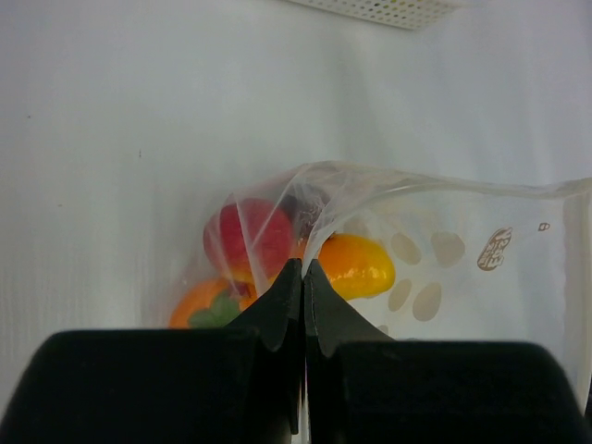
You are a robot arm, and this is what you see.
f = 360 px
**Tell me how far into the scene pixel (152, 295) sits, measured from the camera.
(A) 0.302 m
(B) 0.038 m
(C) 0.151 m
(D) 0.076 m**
A

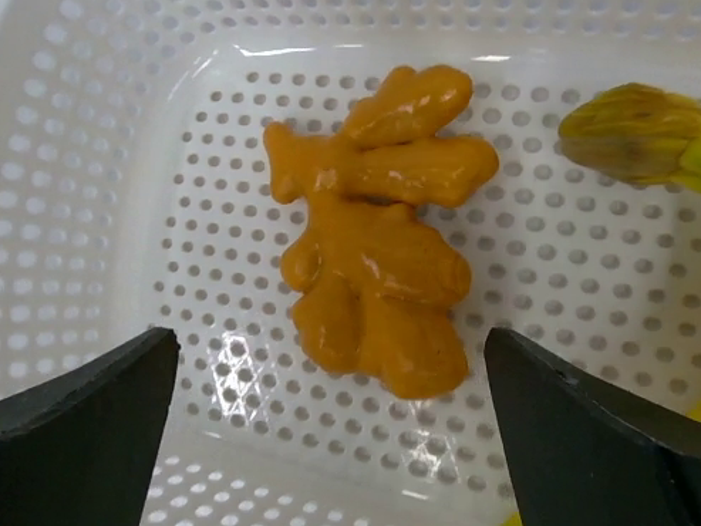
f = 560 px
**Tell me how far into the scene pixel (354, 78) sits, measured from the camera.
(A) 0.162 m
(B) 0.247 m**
B

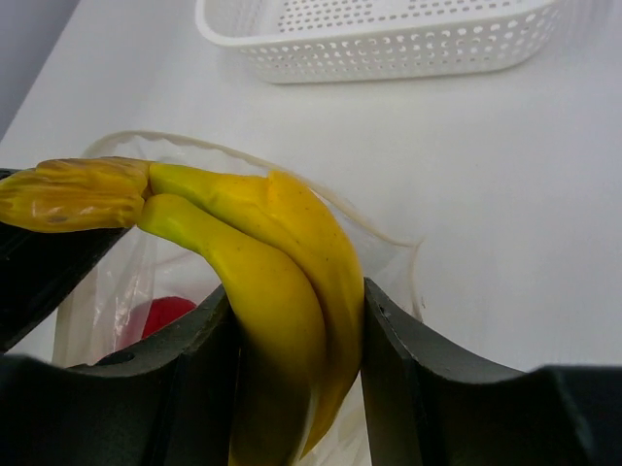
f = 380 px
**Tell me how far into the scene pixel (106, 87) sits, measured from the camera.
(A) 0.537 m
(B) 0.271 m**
A

